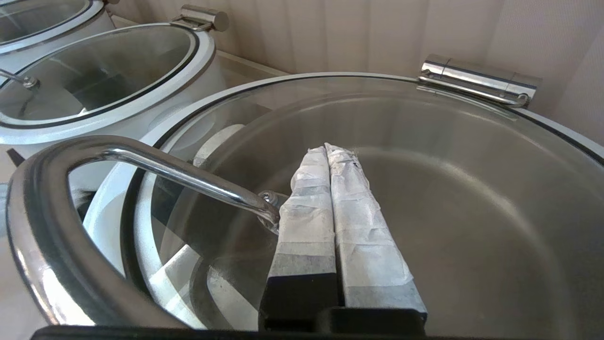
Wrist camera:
**Question:** Does pixel (186,16) lie beyond 90 cm of the camera? Write 1 for yes and 0 for no.
**Answer:** 0

**Question:** Which is nearer to us in this shot, pixel (345,55) or pixel (569,118)?
**Answer:** It looks like pixel (569,118) is nearer.

**Question:** Does pixel (37,140) appear deeper in the image than pixel (479,142)? Write 1 for yes and 0 for no.
**Answer:** 1

**Question:** From pixel (345,55), how far is pixel (479,142), in centimeters?
**Answer:** About 27.0 cm, straight-line.

